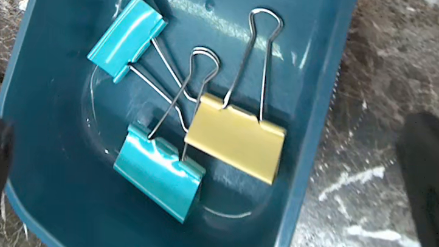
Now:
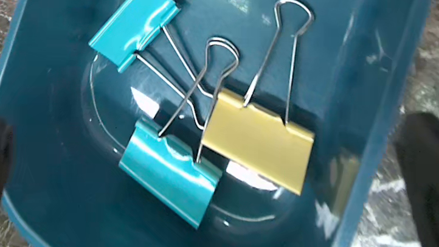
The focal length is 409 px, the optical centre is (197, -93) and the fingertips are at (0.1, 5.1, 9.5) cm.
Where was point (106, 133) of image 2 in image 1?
[102, 139]
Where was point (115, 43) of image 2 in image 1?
[110, 56]
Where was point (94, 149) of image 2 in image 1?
[92, 154]
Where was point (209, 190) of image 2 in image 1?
[193, 187]
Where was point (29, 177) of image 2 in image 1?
[36, 184]
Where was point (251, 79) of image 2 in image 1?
[230, 83]
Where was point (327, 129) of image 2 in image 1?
[296, 125]
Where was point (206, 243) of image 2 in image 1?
[192, 238]
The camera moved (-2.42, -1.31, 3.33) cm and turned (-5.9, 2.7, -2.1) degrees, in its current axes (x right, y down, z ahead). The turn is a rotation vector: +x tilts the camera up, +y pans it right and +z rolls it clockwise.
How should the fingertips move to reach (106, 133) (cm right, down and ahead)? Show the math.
Same point in image 1: (102, 139)
Lens distortion: small
Corrected for the turn = (102, 139) rotated by (5.9, -2.7, 2.1) degrees = (79, 85)
Parallax in y = 85 − 133 = -48 px
Pixels from centre = 85 − (-93) = 178 px
Depth = (focal length × move down − pixels from centre × move ahead) ÷ parallax = (409 × (-1.31) − 178 × 3.33) ÷ (-48) = (-535.79 − 592.74) ÷ (-48) = -1128.53 ÷ (-48) = 23.5 cm
Right of the camera ≈ -5.3 cm
Down from the camera ≈ 12.1 cm
Offset = (right, down, depth) − fingertips = (-5.3, 12.1, 23.5) − (0.1, 5.1, 9.5) = (-5.4, 7.0, 14.0) cm
Between the fingers? no
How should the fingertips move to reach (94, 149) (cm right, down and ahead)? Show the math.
Same point in image 1: (92, 154)
Lens distortion: small
Corrected for the turn = (92, 154) rotated by (5.9, -2.7, 2.1) degrees = (70, 98)
Parallax in y = 98 − 149 = -51 px
Pixels from centre = 98 − (-93) = 191 px
Depth = (focal length × move down − pixels from centre × move ahead) ÷ parallax = (409 × (-1.31) − 191 × 3.33) ÷ (-51) = (-535.79 − 636.03) ÷ (-51) = -1171.82 ÷ (-51) = 23.0 cm
Right of the camera ≈ -5.8 cm
Down from the camera ≈ 12.8 cm
Offset = (right, down, depth) − fingertips = (-5.8, 12.8, 23.0) − (0.1, 5.1, 9.5) = (-5.9, 7.7, 13.5) cm
Between the fingers? no
